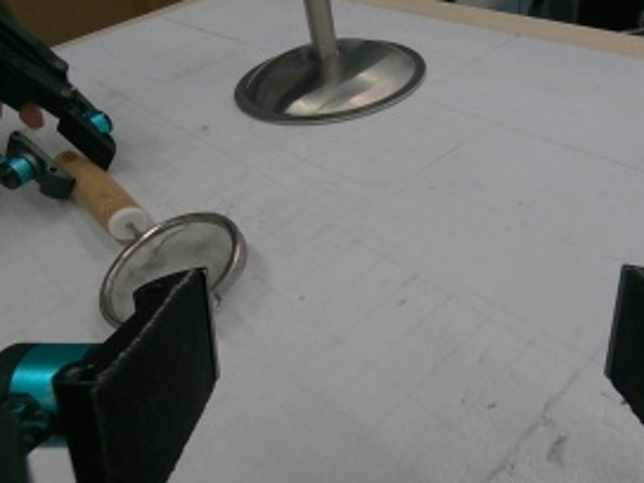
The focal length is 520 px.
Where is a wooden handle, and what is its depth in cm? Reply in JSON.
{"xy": [121, 216], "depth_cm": 26.7}
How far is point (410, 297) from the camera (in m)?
0.222
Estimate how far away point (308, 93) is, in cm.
37.2
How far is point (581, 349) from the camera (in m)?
0.192
